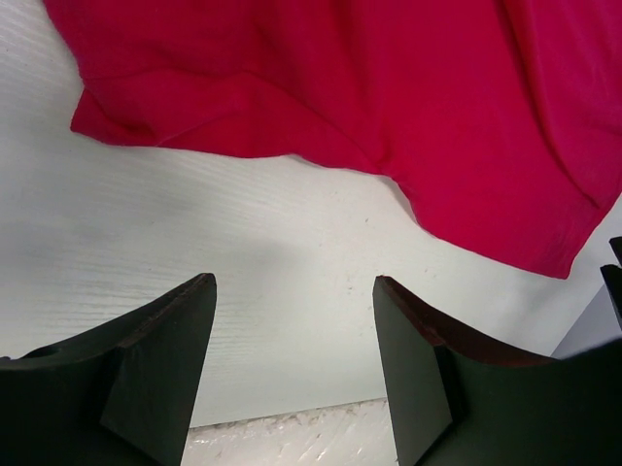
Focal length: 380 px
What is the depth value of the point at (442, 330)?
Its depth is about 0.087 m.
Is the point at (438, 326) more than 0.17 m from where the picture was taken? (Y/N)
N
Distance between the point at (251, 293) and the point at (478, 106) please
I'd say 0.183 m.
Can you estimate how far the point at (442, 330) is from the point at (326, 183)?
approx 0.137 m
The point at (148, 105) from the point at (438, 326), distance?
About 0.122 m.
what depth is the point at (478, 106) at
0.238 m.
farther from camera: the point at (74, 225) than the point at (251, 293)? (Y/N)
N
